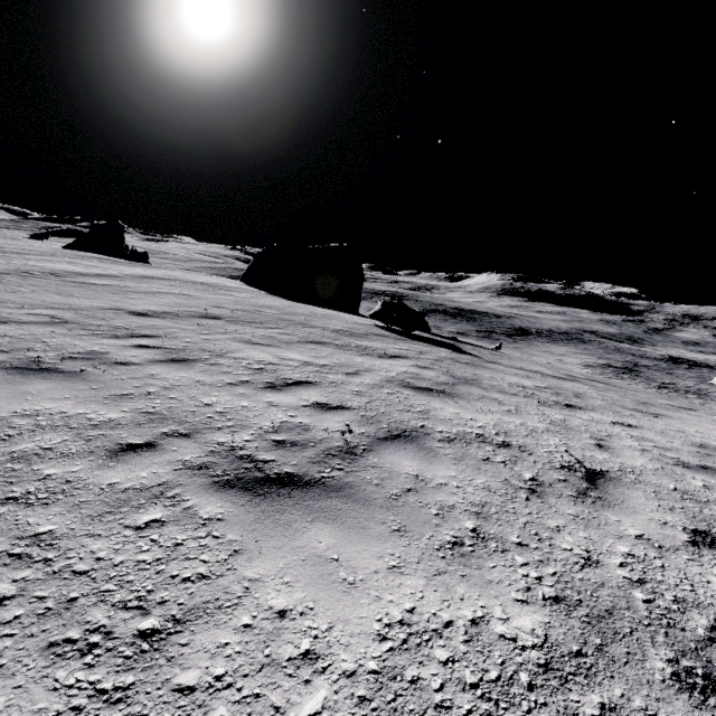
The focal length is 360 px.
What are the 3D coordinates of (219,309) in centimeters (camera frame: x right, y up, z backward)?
(-523, 184, -1355)

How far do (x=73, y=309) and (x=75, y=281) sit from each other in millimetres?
8518

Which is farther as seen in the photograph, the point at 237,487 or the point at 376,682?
the point at 237,487

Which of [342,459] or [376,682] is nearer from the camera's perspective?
[376,682]

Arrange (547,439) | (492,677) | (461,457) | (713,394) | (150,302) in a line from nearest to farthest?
1. (492,677)
2. (461,457)
3. (547,439)
4. (150,302)
5. (713,394)

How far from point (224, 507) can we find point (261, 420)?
1.61 m

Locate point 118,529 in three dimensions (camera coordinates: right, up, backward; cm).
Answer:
(-156, -112, -233)

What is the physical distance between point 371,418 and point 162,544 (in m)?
2.89

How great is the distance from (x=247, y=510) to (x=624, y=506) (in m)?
3.55

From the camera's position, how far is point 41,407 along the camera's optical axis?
381cm

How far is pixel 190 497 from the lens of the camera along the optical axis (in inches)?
108

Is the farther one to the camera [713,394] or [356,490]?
[713,394]

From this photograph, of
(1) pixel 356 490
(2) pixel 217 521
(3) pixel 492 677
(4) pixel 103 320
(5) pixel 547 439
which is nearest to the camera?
(3) pixel 492 677

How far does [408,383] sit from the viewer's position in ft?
22.6

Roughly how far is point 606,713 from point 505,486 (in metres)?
1.99

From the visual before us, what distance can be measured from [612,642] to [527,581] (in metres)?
0.49

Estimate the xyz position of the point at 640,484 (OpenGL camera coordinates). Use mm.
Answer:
(3152, -1417, -3994)

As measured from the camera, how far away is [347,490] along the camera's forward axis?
3.11 m

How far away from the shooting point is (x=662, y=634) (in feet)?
6.86

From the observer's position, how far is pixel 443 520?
2893mm

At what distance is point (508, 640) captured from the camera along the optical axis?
1920 mm

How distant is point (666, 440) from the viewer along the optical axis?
6.18 meters

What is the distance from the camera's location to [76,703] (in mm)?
1408
